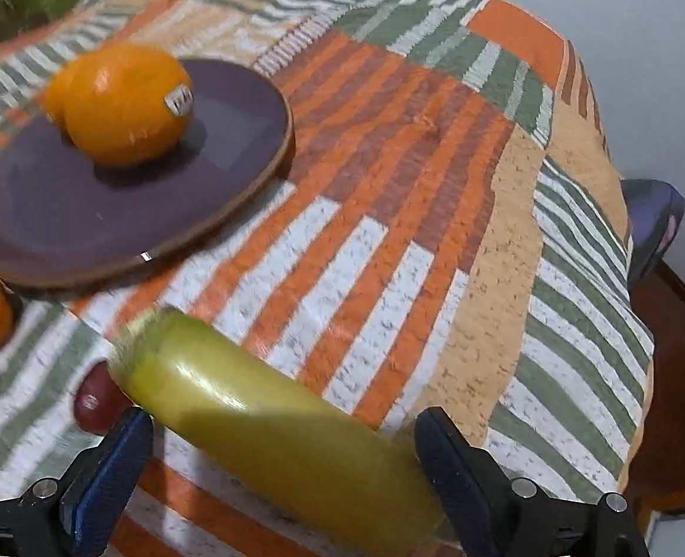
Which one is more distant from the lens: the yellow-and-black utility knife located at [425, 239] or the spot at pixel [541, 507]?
not in view
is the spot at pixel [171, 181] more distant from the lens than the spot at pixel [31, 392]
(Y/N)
Y
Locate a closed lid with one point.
not in frame
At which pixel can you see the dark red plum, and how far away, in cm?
[94, 400], 9cm
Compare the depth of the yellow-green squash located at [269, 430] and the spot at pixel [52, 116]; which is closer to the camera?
yellow-green squash located at [269, 430]
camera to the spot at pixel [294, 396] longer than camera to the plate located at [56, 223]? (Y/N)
N
